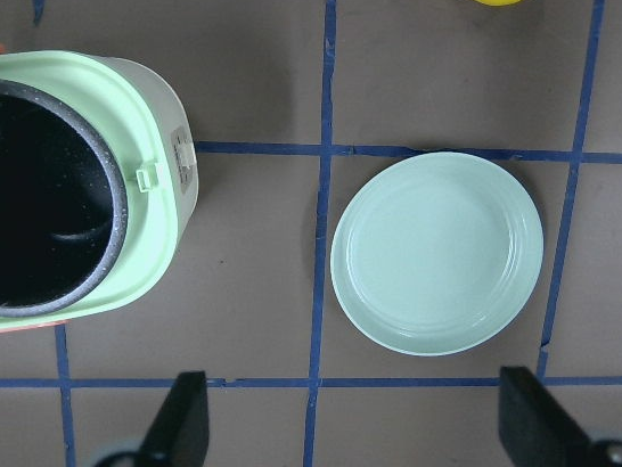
How far must the arm move sideways so the gripper is aligned with the green plate at pixel (439,244)?
10.9 cm right
Distance from the jaw tips to the green plate at pixel (439,244) along the approach axis?
34.4 cm
